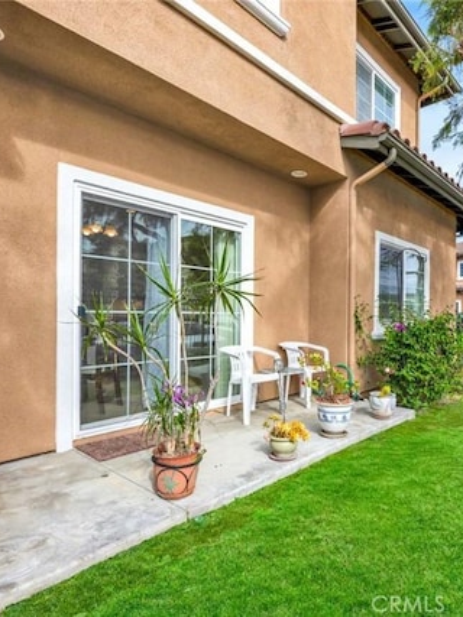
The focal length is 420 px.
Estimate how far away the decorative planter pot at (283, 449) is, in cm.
409.0
